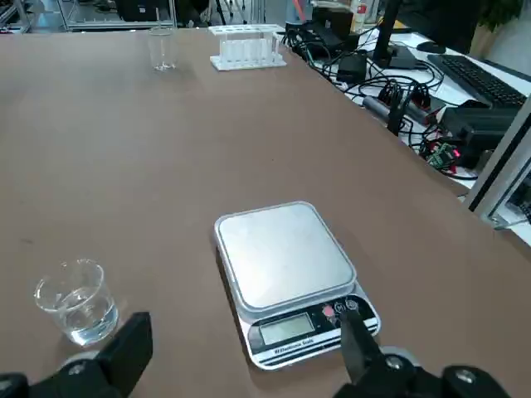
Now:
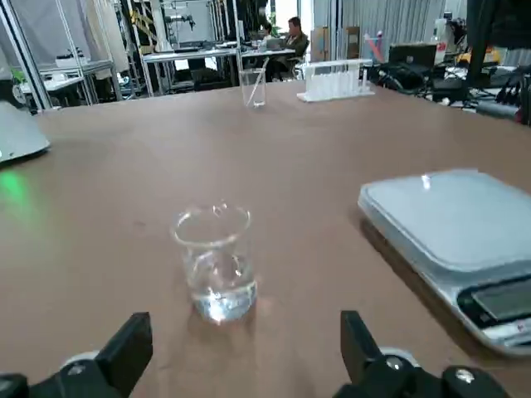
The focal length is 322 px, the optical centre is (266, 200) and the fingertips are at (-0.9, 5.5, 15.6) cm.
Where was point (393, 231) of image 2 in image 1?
[226, 269]
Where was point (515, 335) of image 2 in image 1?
[271, 357]
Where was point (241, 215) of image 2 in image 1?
[97, 271]
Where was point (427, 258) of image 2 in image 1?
[238, 297]
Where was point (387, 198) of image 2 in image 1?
[231, 235]
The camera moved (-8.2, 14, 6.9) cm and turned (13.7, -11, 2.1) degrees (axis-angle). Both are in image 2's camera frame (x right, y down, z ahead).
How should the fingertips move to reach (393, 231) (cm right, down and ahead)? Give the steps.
Match in image 1: (226, 269)
Lens distortion: small
Without the rotation = (226, 269) rotated by (-13.7, 11, -2.1) degrees = (292, 356)
Shift in y = 356 - 231 = 125 px
Pixels from centre = 356 - 200 = 156 px
Depth = (focal length · move down - pixels from centre · move ahead) / shift = (322 · 14 - 156 · 6.9) / 125 = (4508 - 1076.4) / 125 = 3431.6 / 125 = 27.5 cm
Right of the camera = (x - centre x) · depth / focal length = (393 - 266) · 27.5 / 322 = 10.8 cm
Down from the camera = (y - centre y) · depth / focal length = (231 - 200) · 27.5 / 322 = 2.6 cm
Offset = (right, down, depth) - fingertips = (10.8, 2.6, 27.5) - (-0.9, 5.5, 15.6) = (11.7, -2.9, 11.9) cm
Would closing now pinch that exact spot? no
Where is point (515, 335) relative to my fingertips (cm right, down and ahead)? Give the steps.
Match in image 1: (271, 357)
Lens distortion: small
Without the rotation = (271, 357) rotated by (-13.7, 11, -2.1) degrees = (349, 472)
Shift in x = 349 - 515 = -166 px
Pixels from centre = 349 - 266 = 83 px
Depth = (focal length · move right - pixels from centre · move ahead) / shift = (322 · (-8.2) - 83 · 6.9) / (-166) = (-2640.4 - 572.7) / (-166) = -3213.1 / (-166) = 19.4 cm
Right of the camera ≈ 15.2 cm
Down from the camera ≈ 8.2 cm
Offset = (right, down, depth) - fingertips = (15.2, 8.2, 19.4) - (-0.9, 5.5, 15.6) = (16.1, 2.7, 3.8) cm
Would closing now pinch that exact spot? no
